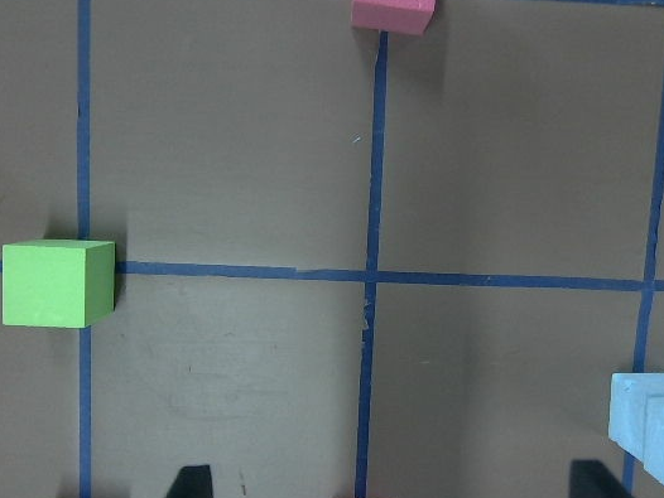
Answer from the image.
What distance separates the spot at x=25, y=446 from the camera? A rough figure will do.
50 cm.
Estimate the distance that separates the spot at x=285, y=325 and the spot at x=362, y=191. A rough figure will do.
13 cm.
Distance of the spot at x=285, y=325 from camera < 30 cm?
No.
